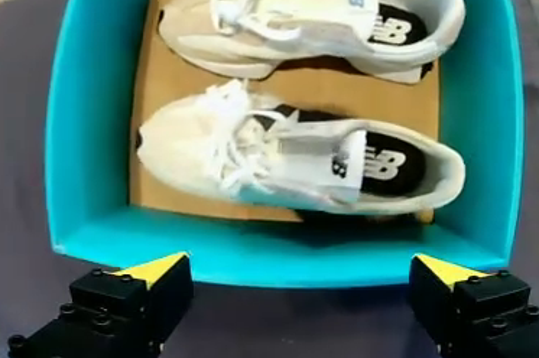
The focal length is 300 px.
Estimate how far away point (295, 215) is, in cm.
31.9
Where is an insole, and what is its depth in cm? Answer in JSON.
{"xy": [399, 28], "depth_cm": 28.3}
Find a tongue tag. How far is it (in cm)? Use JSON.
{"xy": [328, 165], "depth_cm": 21.3}
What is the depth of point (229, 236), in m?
0.255
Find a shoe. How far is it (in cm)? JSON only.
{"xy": [289, 9], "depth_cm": 22.4}
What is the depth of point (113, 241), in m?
0.200
